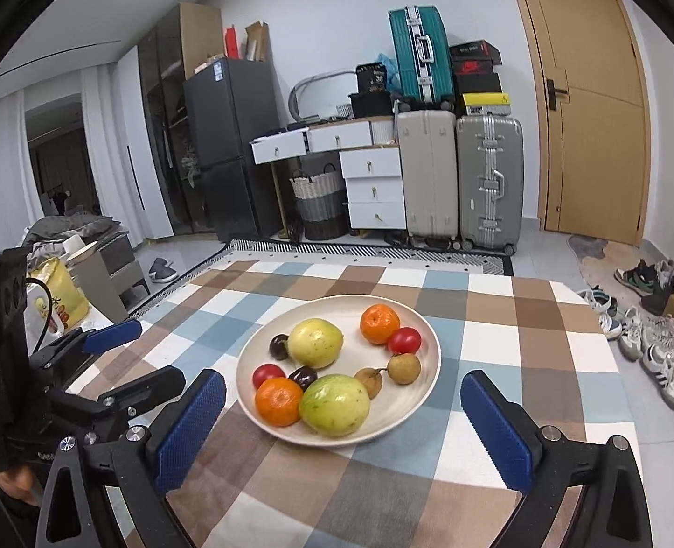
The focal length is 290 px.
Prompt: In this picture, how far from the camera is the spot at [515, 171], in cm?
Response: 128.8 cm

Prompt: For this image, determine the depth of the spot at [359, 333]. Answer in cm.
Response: 35.0 cm

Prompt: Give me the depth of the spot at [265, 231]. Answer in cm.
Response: 229.8 cm

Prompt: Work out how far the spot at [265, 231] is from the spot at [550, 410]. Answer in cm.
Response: 229.8 cm

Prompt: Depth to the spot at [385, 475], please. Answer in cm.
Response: 18.7 cm

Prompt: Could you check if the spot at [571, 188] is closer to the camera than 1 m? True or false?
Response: False

